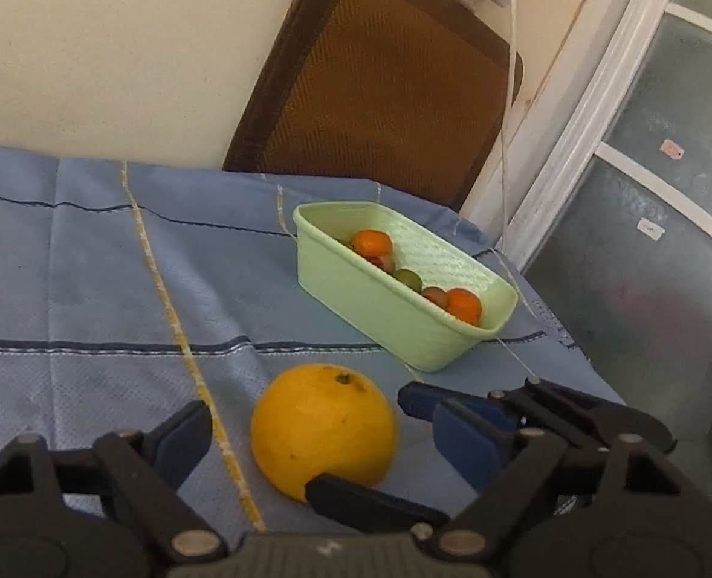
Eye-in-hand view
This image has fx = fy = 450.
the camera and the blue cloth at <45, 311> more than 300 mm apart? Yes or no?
No
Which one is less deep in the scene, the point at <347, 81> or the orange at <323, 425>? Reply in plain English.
Of the point at <347, 81> and the orange at <323, 425>, the one in front from the camera's view is the orange at <323, 425>.
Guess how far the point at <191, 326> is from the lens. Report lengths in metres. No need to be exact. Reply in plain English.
From the viewpoint of this photo, the point at <191, 326> is 0.25 m away.
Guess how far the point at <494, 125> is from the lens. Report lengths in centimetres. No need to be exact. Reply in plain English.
From the viewpoint of this photo, the point at <494, 125> is 63 cm away.
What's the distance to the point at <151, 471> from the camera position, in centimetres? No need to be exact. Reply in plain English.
The depth of the point at <151, 471> is 8 cm.
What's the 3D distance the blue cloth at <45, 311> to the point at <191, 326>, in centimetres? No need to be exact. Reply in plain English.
The real-world distance between the blue cloth at <45, 311> and the point at <191, 326> is approximately 9 cm.
